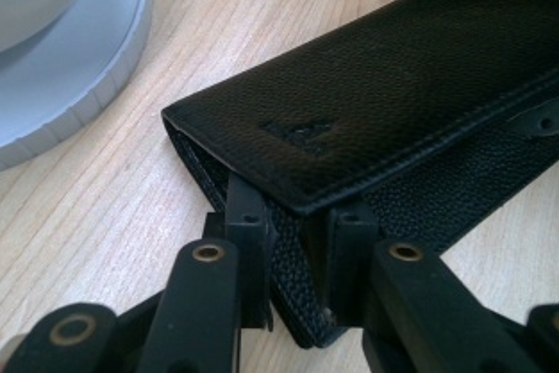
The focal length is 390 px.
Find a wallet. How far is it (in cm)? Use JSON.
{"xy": [368, 122], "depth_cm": 9.2}
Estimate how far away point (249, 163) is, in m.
0.091
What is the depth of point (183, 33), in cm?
17.2
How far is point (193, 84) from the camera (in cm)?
16.4
